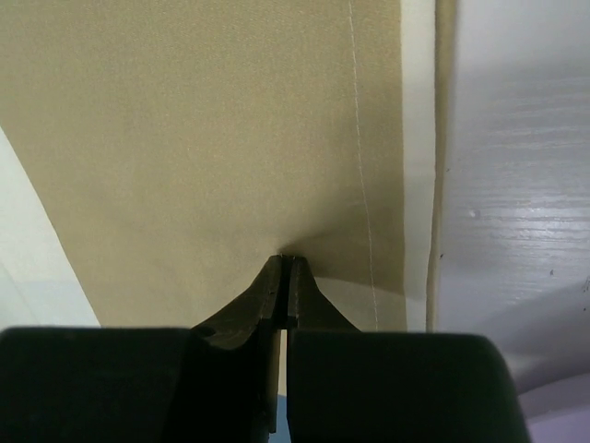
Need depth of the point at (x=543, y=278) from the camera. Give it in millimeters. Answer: roughly 120 mm
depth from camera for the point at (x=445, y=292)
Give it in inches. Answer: roughly 5 in
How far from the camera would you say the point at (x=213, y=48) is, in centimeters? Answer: roughly 11 cm
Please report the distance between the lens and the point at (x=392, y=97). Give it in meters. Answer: roughly 0.11 m
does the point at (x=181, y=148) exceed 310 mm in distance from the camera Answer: no
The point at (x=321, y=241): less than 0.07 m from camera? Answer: no
